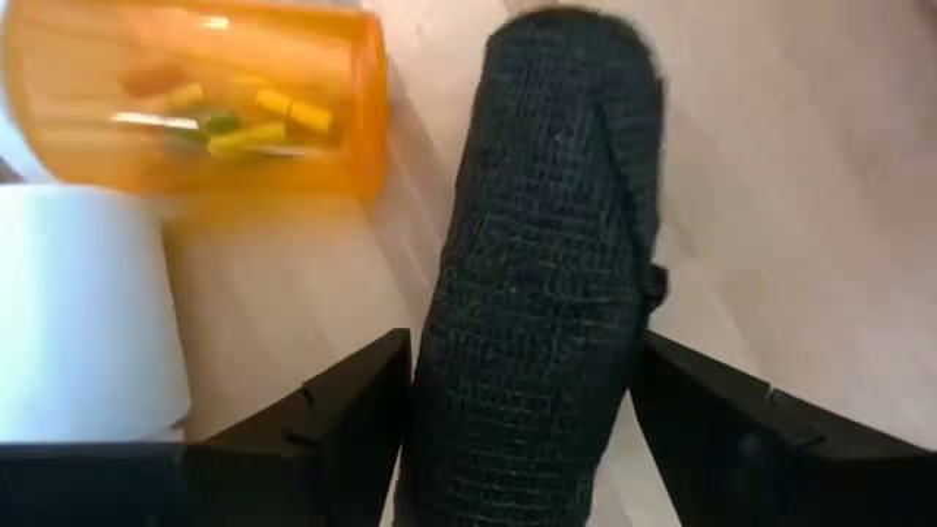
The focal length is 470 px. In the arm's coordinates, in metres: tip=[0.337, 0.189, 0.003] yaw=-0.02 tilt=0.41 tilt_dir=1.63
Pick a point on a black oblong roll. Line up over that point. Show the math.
Black oblong roll: at (535, 293)
Spot straight below the gripper: (517, 345)
Gap right in the image ≈ 0.001 m
Gap up in the image ≈ 0.012 m
Image right, in the arm's axes = (cos(yaw), sin(yaw)) = (cos(-0.02), sin(-0.02)) = (1.000, -0.020)
Image up, in the arm's axes = (-sin(yaw), cos(yaw)) = (0.020, 1.000)
Move = gap right · image right + gap up · image up = 0.001 · (1.000, -0.020) + 0.012 · (0.020, 1.000) = (0.001, 0.012) m
New position = tip + move = (0.337, 0.189) + (0.001, 0.012) = (0.338, 0.201) m
Length of the move = √(0.001² + 0.012²) = 0.012 m
Lined up to begin with (within 0.02 m)? 0.012 < 0.02, so yes
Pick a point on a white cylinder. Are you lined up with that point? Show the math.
White cylinder: at (81, 316)
Spot straight below the gripper: (517, 345)
Gap right in the image ≈ -0.084 m
Gap up in the image ≈ 0.007 m
Image right, in the arm's axes = (cos(yaw), sin(yaw)) = (cos(-0.02), sin(-0.02)) = (1.000, -0.020)
Image up, in the arm's axes = (-sin(yaw), cos(yaw)) = (0.020, 1.000)
Move = gap right · image right + gap up · image up = -0.084 · (1.000, -0.020) + 0.007 · (0.020, 1.000) = (-0.084, 0.009) m
New position = tip + move = (0.337, 0.189) + (-0.084, 0.009) = (0.253, 0.198) m
Length of the move = √((-0.084)² + 0.009²) = 0.084 m
Lined up (within 0.02 m)? 0.084 ≥ 0.02, so no
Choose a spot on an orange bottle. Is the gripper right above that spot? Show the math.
Orange bottle: at (192, 95)
Spot straight below the gripper: (517, 345)
Gap right in the image ≈ -0.066 m
Gap up in the image ≈ 0.051 m
Image right, in the arm's axes = (cos(yaw), sin(yaw)) = (cos(-0.02), sin(-0.02)) = (1.000, -0.020)
Image up, in the arm's axes = (-sin(yaw), cos(yaw)) = (0.020, 1.000)
Move = gap right · image right + gap up · image up = -0.066 · (1.000, -0.020) + 0.051 · (0.020, 1.000) = (-0.065, 0.052) m
New position = tip + move = (0.337, 0.189) + (-0.065, 0.052) = (0.272, 0.241) m
Length of the move = √((-0.065)² + 0.052²) = 0.083 m
Lined up (within 0.02 m)? 0.083 ≥ 0.02, so no
